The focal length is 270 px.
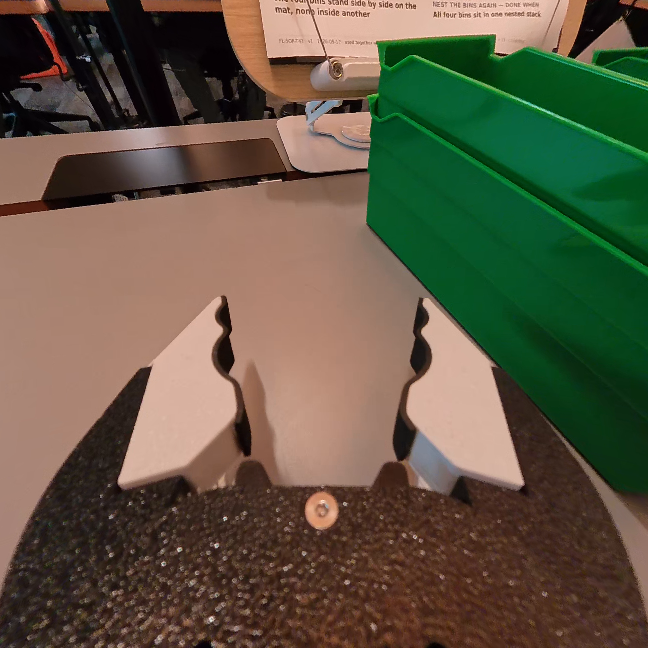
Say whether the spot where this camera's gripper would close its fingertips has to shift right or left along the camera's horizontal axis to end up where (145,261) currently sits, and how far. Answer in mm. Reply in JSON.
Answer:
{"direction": "left", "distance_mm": 154}

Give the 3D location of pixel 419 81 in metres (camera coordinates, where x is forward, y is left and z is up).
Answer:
(0.160, -0.056, 0.143)

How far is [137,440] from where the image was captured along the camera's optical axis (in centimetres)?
6.6

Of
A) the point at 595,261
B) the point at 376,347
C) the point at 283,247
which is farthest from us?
the point at 283,247

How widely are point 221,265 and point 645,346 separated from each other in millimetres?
259

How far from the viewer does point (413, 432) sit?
6.9 centimetres

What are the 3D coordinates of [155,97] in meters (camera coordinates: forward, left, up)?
(0.504, 0.313, 0.421)

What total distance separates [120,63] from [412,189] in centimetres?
173.3

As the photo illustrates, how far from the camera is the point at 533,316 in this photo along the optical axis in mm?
151

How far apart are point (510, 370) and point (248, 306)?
19.1 cm

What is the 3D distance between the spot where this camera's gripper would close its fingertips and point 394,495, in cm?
11.2

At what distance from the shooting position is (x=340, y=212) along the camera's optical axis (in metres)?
0.288

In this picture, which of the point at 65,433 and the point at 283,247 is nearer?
the point at 65,433

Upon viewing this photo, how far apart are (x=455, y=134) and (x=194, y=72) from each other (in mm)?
1693

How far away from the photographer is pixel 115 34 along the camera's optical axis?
108.9 centimetres

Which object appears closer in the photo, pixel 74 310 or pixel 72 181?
pixel 74 310

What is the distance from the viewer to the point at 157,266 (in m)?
0.232

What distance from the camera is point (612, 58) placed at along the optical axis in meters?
0.251

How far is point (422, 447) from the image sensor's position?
2.65 inches

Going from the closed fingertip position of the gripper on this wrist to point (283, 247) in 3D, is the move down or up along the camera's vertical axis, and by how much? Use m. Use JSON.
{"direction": "up", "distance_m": 0.056}

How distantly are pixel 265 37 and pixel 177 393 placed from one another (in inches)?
10.38

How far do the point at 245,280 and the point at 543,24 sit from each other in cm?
35.6

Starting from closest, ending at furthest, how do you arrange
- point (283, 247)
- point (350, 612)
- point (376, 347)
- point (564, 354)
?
point (350, 612) < point (564, 354) < point (376, 347) < point (283, 247)

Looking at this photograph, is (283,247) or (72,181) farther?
(72,181)

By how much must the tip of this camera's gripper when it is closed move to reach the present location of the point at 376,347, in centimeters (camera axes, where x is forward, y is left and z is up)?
(4.3, -3.8, -3.2)

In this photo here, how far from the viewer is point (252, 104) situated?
158.2cm

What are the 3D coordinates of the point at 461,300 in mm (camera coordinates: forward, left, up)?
(197, -100, 17)
